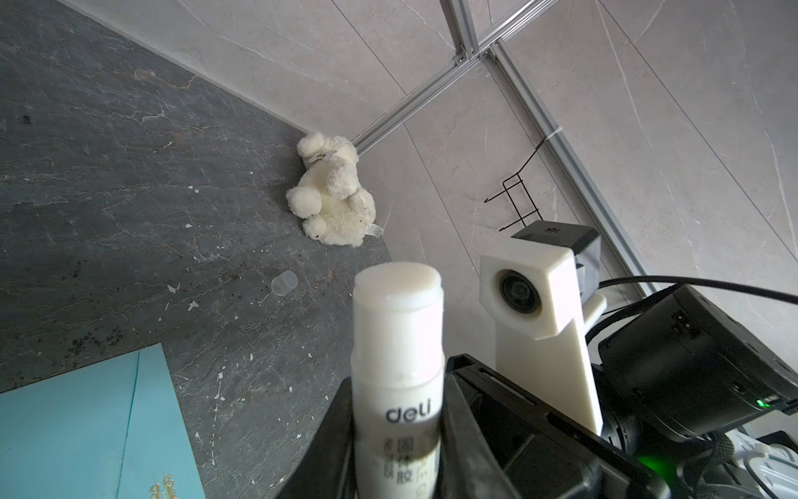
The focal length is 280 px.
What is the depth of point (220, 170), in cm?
39.7
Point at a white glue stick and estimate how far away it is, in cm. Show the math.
Position in the image: (397, 295)
Edge pixels: (352, 380), (442, 380)
Apparent size = 442 - 352 = 90 px
Real size: about 2.2 cm
Depth = focal length * real size / apparent size = 280 * 2.2 / 90 = 6.8 cm
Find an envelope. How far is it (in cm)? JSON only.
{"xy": [92, 428], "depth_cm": 19.6}
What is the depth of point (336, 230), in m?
0.500
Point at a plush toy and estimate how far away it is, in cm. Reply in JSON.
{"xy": [328, 200], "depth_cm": 48.4}
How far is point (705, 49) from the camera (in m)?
0.543
